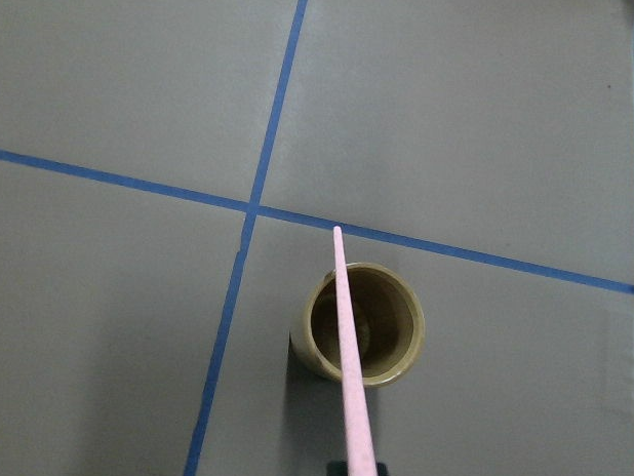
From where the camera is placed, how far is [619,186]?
521 mm

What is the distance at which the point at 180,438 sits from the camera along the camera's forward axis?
405 millimetres

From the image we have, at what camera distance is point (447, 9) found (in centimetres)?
55.6

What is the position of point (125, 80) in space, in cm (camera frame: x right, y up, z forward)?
(-19.6, 16.1, 48.4)

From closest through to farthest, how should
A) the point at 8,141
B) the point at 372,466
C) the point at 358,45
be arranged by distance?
the point at 372,466 < the point at 8,141 < the point at 358,45

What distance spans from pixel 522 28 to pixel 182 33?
1.295 feet

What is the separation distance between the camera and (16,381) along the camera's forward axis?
401 millimetres

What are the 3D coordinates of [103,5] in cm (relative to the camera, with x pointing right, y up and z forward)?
(-22.9, 24.9, 50.4)

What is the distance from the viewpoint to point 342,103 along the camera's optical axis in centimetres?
50.7

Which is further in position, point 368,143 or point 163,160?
point 368,143

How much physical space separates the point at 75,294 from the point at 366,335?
0.265m

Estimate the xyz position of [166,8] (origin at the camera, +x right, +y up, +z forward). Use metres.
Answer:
(-0.163, 0.249, 0.512)

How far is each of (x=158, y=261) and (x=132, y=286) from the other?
0.105 ft

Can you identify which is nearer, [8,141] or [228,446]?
[228,446]

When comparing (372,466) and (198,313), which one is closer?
(372,466)

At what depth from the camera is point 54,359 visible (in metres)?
0.409

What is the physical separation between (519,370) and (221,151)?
14.22 inches

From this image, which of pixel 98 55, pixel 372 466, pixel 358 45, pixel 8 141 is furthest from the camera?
pixel 358 45

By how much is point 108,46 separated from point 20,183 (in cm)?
16.7

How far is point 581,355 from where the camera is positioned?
0.466 metres

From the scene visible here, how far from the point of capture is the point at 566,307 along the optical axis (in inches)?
18.78

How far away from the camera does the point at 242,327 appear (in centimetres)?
43.5

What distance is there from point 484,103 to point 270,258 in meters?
0.297
